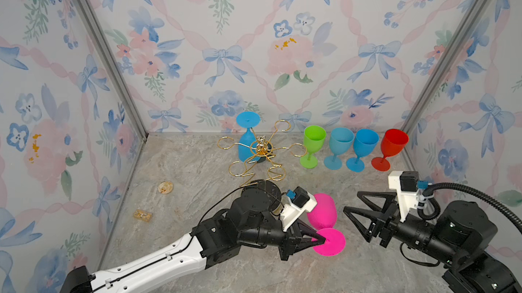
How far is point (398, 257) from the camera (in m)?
0.89
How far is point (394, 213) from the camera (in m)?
0.52
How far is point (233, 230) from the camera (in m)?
0.54
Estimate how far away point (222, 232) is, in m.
0.54
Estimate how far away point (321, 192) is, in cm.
105.2
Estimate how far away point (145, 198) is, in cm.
102.7
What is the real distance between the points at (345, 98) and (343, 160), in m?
0.26
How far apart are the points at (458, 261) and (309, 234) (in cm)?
26.3
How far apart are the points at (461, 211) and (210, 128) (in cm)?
99.7
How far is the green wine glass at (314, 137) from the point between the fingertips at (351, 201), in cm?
44.9
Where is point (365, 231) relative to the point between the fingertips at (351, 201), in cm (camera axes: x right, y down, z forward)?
1.0, 5.2, -5.1
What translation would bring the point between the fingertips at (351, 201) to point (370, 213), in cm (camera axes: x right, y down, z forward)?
1.1, 1.3, -7.3
